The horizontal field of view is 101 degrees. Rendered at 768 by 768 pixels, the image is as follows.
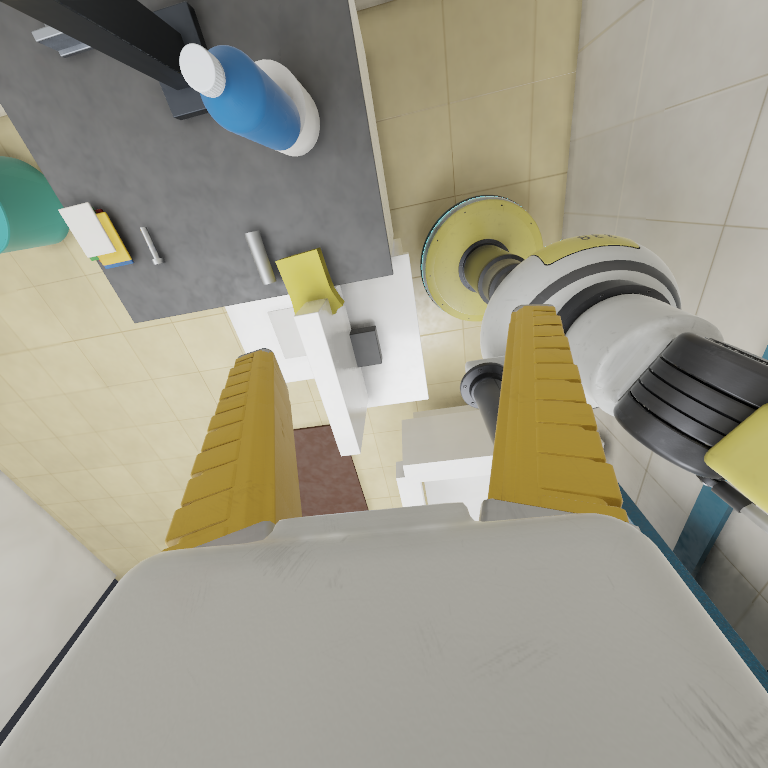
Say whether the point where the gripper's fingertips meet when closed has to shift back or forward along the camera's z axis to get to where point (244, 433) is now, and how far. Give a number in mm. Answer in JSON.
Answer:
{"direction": "back", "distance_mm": 68}

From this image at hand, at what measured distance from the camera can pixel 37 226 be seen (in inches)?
50.73

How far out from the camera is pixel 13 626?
2222mm

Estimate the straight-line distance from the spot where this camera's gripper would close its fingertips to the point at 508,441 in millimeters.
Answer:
99

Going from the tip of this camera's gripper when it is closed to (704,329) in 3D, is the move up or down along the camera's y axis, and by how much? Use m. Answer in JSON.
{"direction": "up", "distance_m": 0.047}

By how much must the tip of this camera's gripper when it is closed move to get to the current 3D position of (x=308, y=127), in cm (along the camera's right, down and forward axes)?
(-12.3, -38.6, 32.5)

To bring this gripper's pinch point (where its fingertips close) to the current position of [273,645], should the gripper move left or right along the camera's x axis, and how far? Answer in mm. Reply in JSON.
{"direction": "left", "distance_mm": 17}

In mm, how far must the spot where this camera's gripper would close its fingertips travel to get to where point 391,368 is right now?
755

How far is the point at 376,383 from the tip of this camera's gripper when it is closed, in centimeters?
78.3

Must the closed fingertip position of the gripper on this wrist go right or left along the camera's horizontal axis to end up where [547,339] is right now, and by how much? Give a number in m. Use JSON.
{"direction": "right", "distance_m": 0.056}

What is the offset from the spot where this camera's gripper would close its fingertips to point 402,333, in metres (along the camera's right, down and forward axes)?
(0.047, -0.122, 0.698)

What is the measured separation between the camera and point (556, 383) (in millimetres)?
90

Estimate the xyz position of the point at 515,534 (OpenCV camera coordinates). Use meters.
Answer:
(0.019, 0.022, 0.045)

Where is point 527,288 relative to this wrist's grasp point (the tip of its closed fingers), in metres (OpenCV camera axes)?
(0.235, -0.142, 0.353)

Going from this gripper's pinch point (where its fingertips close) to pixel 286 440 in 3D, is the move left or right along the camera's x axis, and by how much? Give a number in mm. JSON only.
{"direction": "left", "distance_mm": 40}

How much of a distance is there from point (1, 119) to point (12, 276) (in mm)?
687

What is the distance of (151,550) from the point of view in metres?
2.728

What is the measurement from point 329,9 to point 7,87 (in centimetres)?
56.9

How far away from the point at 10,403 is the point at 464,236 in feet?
9.304

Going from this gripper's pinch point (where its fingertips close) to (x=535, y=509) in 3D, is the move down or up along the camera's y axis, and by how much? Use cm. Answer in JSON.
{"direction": "down", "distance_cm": 4.0}
